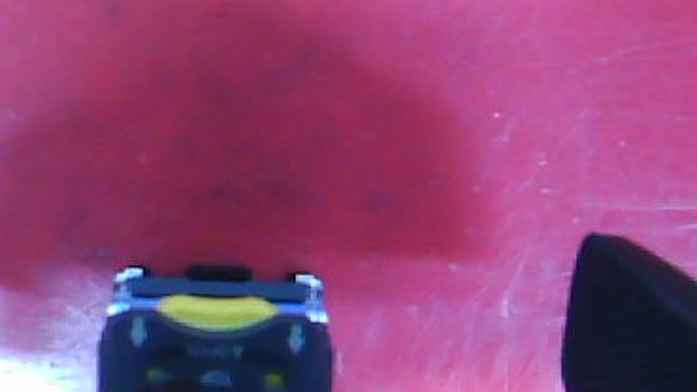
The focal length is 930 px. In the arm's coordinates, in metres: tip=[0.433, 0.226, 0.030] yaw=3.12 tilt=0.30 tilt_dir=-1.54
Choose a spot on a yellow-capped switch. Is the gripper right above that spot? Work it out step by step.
Yellow-capped switch: pixel (213, 379)
Going straight down, the gripper lands at: (228, 307)
Error right in the picture ≈ -0.002 m
Error up in the picture ≈ -0.006 m
Picture right, in the arm's axes = (cos(yaw), sin(yaw)) = (cos(3.12), sin(3.12)) = (-1.000, 0.022)
Picture up, in the arm's axes = (-sin(yaw), cos(yaw)) = (-0.022, -1.000)
Move = error right × picture right + error up × picture up = -0.002 × (-1.000, 0.022) + (-0.006) × (-0.022, -1.000) = (0.002, 0.006) m
New position = tip + move = (0.433, 0.226) + (0.002, 0.006) = (0.435, 0.232) m
Distance to move = √(0.002² + 0.006²) = 0.006 m
Lined up (within 0.02 m)? 0.006 < 0.02, so yes
